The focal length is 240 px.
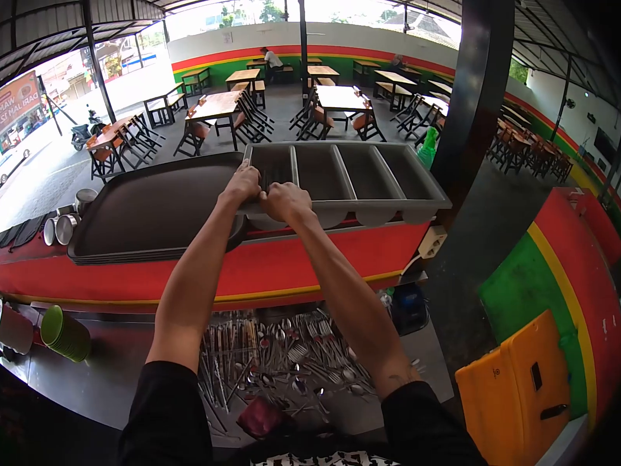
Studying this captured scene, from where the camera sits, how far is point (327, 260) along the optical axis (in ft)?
1.157

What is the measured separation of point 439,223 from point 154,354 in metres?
0.720

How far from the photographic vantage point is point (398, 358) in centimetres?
26.9

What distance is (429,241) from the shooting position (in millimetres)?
650

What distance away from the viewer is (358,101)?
2.993 metres

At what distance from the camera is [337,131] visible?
12.115ft

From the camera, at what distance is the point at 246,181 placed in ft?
1.448

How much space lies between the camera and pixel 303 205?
40.8 centimetres

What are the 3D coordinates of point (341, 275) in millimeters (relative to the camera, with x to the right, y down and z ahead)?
(45, 60, 338)

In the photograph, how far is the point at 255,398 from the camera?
1.952 feet

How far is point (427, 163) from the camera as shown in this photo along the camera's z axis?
64.4cm

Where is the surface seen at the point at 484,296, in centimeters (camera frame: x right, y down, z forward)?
(173.8, 61.0, 182.9)

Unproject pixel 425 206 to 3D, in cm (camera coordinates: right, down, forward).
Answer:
(26.5, -6.0, 49.9)
